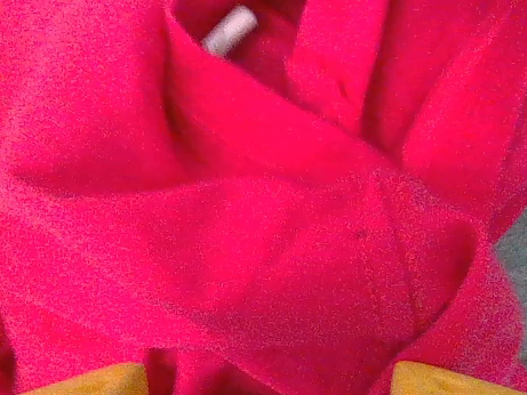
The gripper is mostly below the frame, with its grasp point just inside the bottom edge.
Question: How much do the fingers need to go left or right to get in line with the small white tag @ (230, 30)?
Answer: Left by 11 mm.

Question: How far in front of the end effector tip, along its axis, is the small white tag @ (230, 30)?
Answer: Approximately 75 mm.

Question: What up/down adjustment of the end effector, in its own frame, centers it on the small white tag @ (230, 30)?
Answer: Up by 64 mm.

